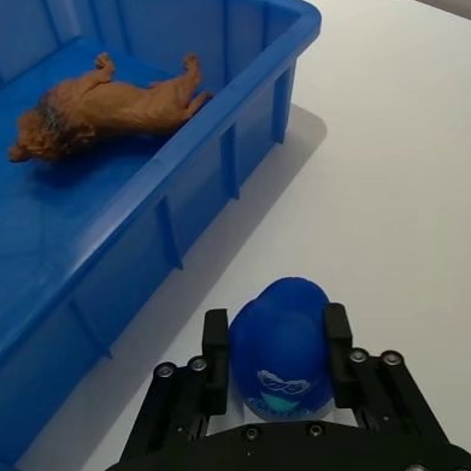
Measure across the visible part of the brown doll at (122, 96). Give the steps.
Real span: about 9.2 cm
Edge pixels: (19, 120), (201, 78)
Span in pixels = sqrt((201 - 19)^2 + (120 - 78)^2) = 187 px
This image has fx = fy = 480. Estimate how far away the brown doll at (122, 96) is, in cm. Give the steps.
Distance from the camera = focal length * real span / span in pixels = 480 * 9.2 / 187 = 23.6 cm
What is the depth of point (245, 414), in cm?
17.9
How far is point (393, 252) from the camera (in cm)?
22.3
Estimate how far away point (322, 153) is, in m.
0.261
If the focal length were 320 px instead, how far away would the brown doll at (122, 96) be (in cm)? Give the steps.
Distance from the camera = focal length * real span / span in pixels = 320 * 9.2 / 187 = 15.7 cm
